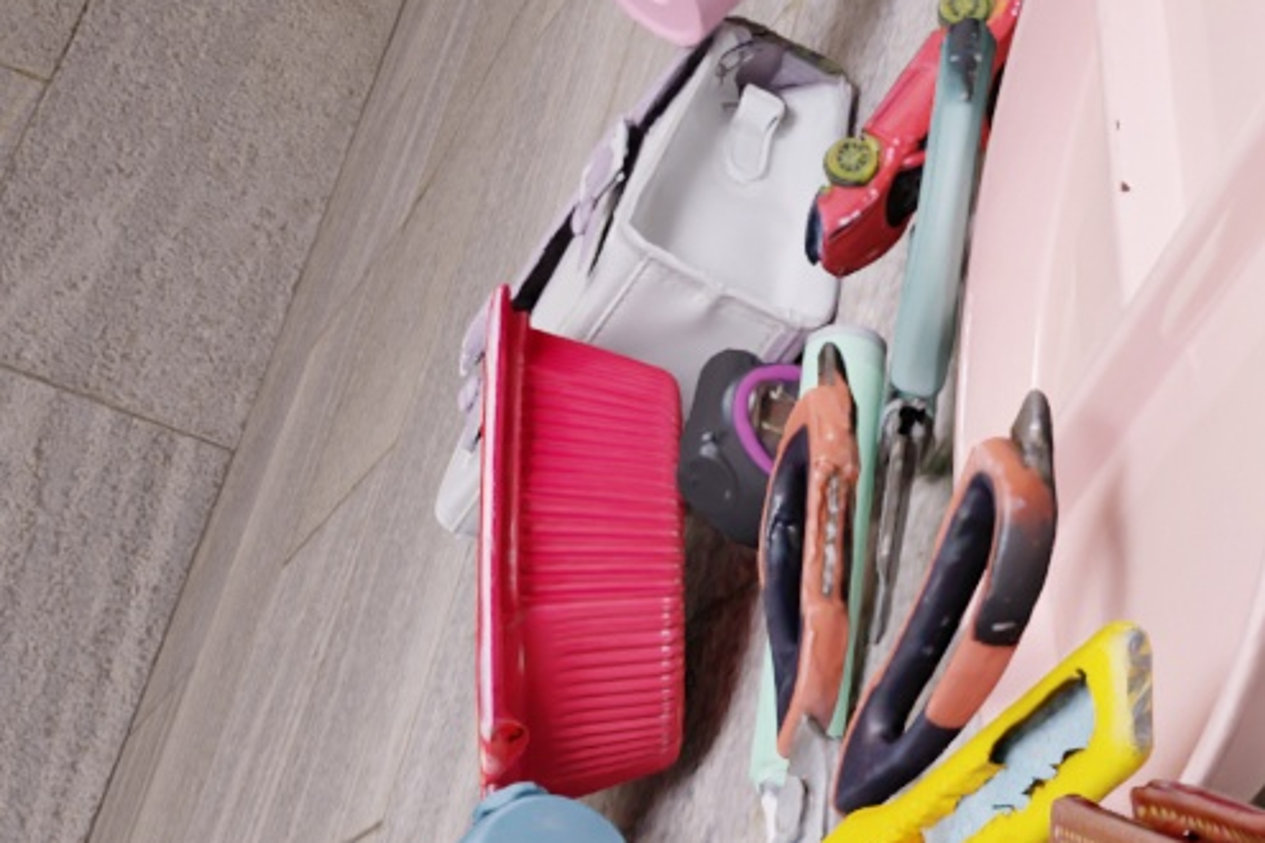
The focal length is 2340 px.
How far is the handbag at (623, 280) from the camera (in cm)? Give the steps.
Edges: (434, 503), (853, 104)
True span across the line of sight: about 22.7 cm
Span in pixels = sqrt((853 - 434)^2 + (503 - 104)^2) = 579 px
Distance from the camera = focal length * true span / span in pixels = 2340 * 22.7 / 579 = 91.7 cm
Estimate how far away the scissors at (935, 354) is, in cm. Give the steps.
Edges: (967, 0), (888, 623)
True span across the line of sight: about 17.6 cm
Span in pixels = sqrt((967 - 888)^2 + (623 - 0)^2) = 628 px
Distance from the camera = focal length * true span / span in pixels = 2340 * 17.6 / 628 = 65.6 cm
